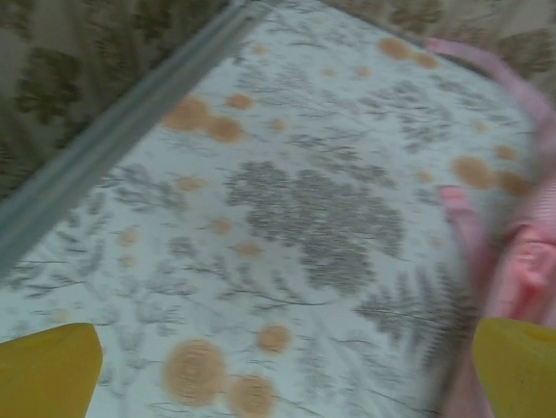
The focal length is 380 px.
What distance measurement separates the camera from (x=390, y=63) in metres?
0.429

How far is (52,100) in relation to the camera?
0.323 metres

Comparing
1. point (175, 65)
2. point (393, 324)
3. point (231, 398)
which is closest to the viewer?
point (231, 398)

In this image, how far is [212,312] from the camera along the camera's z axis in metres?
0.263

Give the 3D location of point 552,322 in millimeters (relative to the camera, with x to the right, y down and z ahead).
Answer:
(158, 65, 214)

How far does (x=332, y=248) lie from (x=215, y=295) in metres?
0.098

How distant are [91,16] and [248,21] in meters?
0.184

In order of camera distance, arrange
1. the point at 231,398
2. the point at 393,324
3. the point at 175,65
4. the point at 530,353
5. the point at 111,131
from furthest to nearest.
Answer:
the point at 175,65, the point at 111,131, the point at 393,324, the point at 231,398, the point at 530,353

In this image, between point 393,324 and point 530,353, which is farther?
point 393,324

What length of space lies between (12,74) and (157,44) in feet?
0.570

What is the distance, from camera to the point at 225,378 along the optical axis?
9.62 inches

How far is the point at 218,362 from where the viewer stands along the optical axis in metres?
0.248

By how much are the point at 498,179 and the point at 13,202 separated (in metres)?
0.428

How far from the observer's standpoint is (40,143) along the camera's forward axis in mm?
334

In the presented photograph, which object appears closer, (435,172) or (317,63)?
(435,172)

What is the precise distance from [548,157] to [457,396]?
285 mm

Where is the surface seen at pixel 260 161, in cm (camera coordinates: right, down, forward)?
(-1.6, -4.2, 33.3)

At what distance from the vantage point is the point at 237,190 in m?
0.315

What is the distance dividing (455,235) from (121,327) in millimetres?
275

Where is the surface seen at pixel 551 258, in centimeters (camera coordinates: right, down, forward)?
(19.0, 3.4, 25.7)

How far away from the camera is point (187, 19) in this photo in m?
0.444

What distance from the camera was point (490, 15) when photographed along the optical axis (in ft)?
1.383

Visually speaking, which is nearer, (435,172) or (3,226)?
(3,226)
